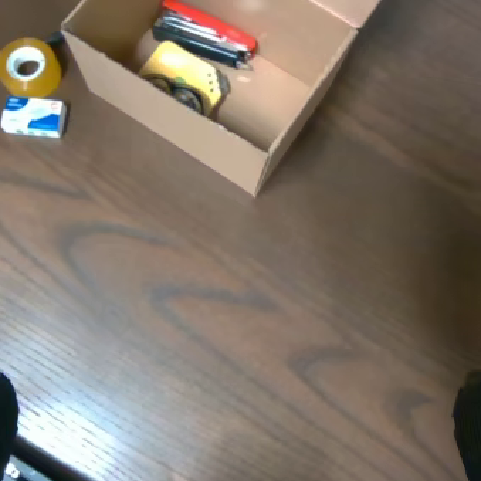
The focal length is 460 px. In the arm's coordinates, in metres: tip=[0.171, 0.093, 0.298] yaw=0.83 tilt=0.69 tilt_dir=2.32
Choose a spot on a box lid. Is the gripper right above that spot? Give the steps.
Box lid: at (344, 6)
Where the gripper would land: (206, 371)
Error right in the picture ~ 0.104 m
Error up in the picture ~ 0.285 m
Picture right, in the arm's axes = (cos(yaw), sin(yaw)) = (cos(0.83), sin(0.83)) = (0.675, 0.738)
Picture up, in the arm's axes = (-sin(yaw), cos(yaw)) = (-0.738, 0.675)
Move = error right * picture right + error up * picture up = 0.104 * (0.675, 0.738) + 0.285 * (-0.738, 0.675) = (-0.140, 0.269) m
Goal = tip + move = (0.171, 0.093) + (-0.140, 0.269) = (0.031, 0.362) m
Distance to move = sqrt((-0.140)**2 + 0.269**2) = 0.303 m
Lined up (within 0.02 m)? 0.303 >= 0.02, so no
